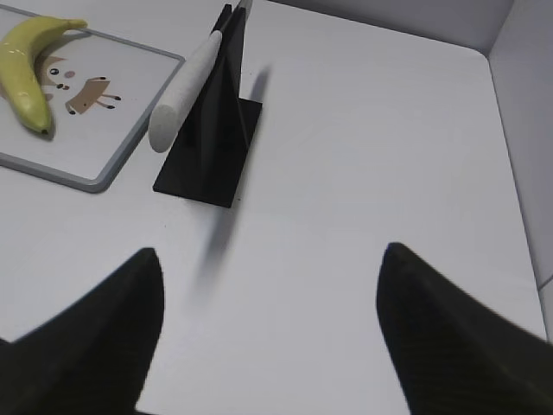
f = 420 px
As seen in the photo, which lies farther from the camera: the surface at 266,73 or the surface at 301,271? surface at 266,73
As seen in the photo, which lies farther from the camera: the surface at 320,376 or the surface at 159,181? surface at 159,181
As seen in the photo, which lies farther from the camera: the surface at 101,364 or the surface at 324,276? surface at 324,276
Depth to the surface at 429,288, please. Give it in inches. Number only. 3.7
